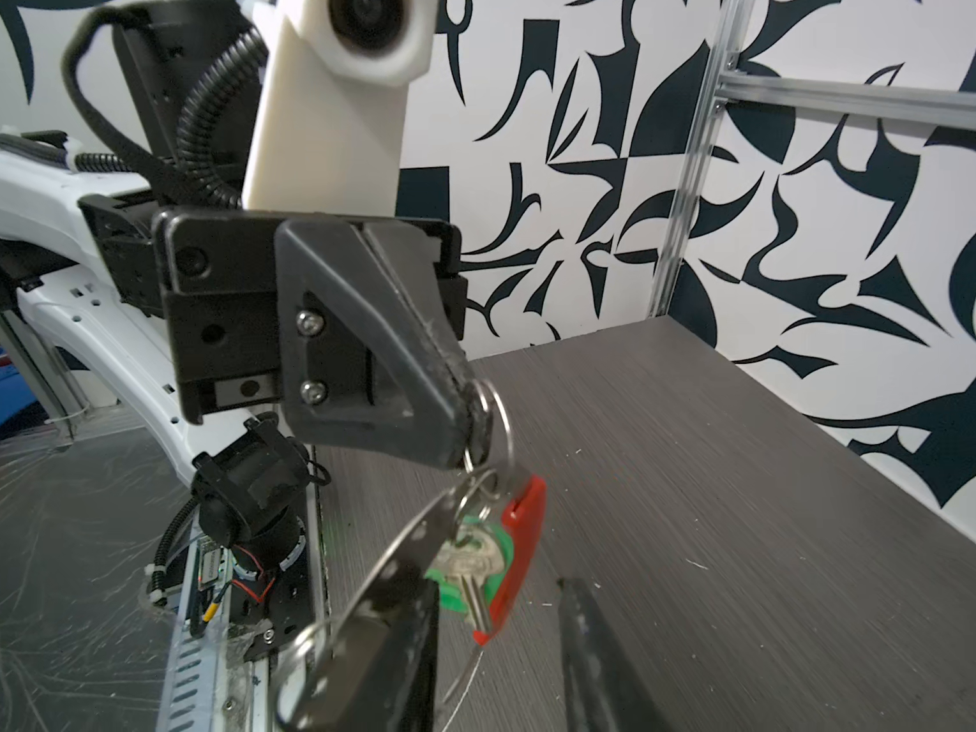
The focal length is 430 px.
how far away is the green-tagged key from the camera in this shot 0.095 meters
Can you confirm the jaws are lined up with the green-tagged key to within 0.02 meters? Yes
